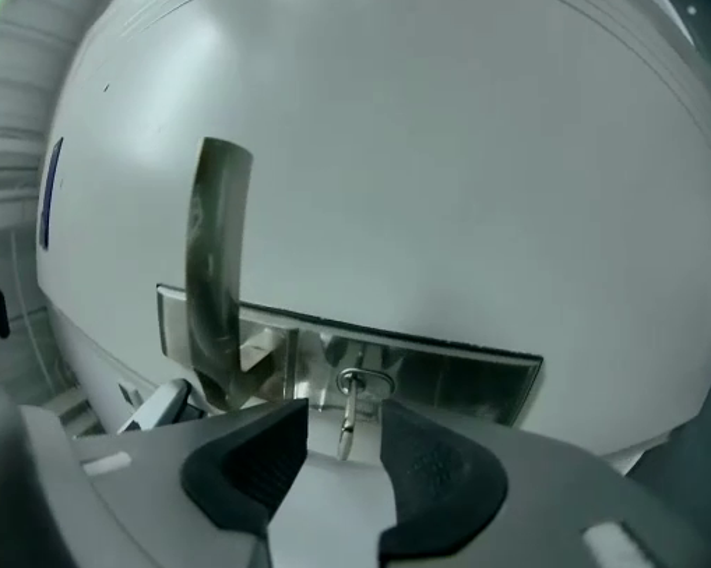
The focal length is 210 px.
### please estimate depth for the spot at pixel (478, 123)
Depth: 4.5 inches.

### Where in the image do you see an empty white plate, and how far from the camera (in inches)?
I can't answer that: there isn't an empty white plate in the photo.

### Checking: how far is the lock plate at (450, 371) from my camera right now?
It's roughly 5.2 inches from the lens.

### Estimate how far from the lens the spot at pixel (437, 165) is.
Close to 4.8 inches.

